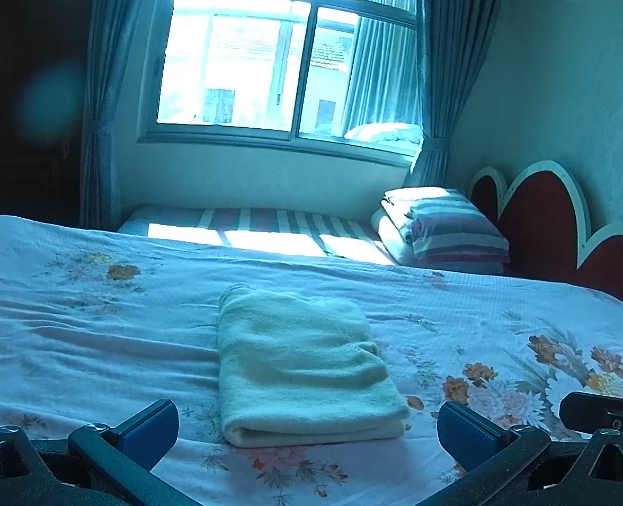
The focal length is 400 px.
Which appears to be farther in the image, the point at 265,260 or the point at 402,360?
the point at 265,260

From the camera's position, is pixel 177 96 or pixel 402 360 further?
pixel 177 96

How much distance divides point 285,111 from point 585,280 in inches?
70.81

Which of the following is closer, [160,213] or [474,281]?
[474,281]

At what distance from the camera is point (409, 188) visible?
2.29 m

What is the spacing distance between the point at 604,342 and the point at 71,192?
2.50 metres

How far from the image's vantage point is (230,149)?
2.14m

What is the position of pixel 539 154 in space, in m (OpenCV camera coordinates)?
(1.174, -0.552, 1.778)

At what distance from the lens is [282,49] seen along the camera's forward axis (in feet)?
6.87

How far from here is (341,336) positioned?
0.48m

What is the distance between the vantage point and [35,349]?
0.39 m

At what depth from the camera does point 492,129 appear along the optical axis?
2179mm

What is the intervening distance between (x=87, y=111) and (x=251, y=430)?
208.8cm

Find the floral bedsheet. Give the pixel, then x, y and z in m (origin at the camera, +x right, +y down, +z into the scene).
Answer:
[44,344], at (-0.336, 0.103, 0.405)

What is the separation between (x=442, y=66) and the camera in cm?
202.9

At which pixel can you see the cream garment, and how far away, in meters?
(303, 366), 0.418 meters

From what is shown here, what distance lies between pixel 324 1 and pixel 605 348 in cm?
219.2

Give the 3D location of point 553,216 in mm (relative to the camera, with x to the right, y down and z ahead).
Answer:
(1104, -201, 1572)

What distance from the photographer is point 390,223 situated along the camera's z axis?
1962mm
